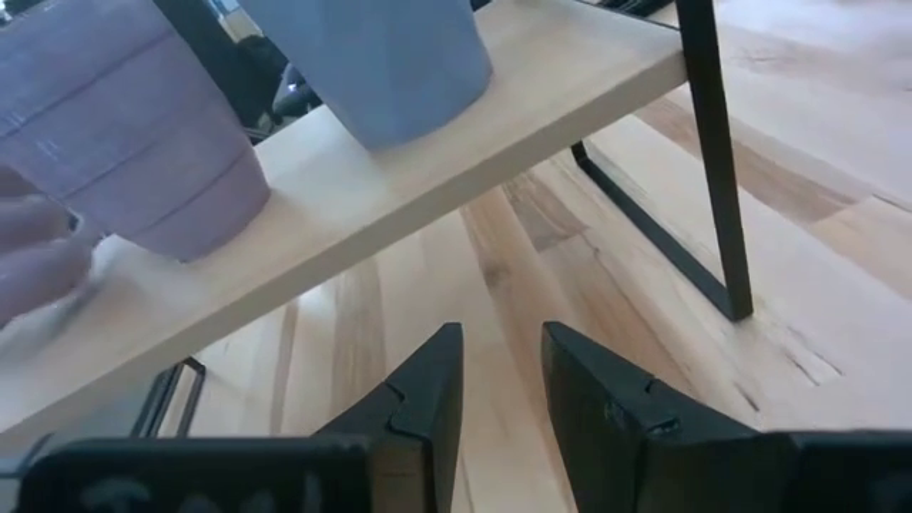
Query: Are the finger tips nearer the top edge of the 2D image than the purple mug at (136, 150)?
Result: no
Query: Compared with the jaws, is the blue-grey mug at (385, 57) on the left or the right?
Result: left
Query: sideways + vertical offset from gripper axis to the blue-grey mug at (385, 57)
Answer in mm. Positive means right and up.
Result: -38, 66
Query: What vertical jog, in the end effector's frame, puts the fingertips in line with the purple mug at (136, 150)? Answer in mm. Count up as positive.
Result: 33
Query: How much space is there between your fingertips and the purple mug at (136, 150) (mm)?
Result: 166
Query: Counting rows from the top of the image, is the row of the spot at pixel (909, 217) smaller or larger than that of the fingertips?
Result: smaller
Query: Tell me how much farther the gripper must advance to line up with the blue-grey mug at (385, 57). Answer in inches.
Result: 4
